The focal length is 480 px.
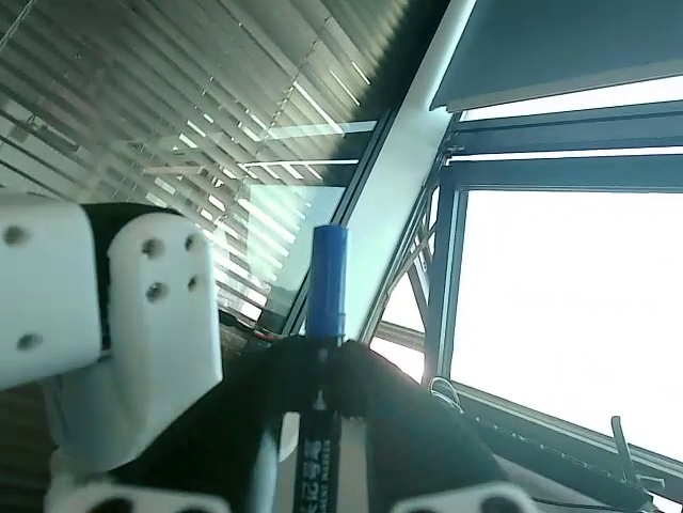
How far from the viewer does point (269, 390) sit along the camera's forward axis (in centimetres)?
10.3

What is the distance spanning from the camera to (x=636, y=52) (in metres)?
0.644

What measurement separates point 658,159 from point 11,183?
2.676ft

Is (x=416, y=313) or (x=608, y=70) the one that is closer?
(x=608, y=70)

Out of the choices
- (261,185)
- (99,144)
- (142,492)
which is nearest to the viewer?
(142,492)

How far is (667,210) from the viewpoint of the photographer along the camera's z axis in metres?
0.653

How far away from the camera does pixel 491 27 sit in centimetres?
82.4

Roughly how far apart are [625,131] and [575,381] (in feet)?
1.193

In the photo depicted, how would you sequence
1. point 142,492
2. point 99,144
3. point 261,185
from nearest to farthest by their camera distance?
point 142,492
point 99,144
point 261,185

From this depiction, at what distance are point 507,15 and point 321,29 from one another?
0.316 m

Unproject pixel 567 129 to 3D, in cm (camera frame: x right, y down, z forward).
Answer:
(33.3, -19.9, 75.8)

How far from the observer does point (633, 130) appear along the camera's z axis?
0.693 metres

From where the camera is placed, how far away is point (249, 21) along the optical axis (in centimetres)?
68.3

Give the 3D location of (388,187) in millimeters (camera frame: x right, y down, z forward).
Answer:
(59, -120, 832)

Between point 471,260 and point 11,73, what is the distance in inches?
26.49

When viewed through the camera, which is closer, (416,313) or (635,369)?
(635,369)

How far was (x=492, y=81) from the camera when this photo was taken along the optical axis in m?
0.782

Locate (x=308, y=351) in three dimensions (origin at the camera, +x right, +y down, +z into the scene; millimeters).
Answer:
(-11, 23, 119)

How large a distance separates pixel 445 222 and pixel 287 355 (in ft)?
2.493

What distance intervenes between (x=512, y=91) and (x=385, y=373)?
748 mm

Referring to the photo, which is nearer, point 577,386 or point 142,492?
point 142,492

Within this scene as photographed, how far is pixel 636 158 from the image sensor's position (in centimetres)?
68.6

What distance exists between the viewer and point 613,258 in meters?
0.677
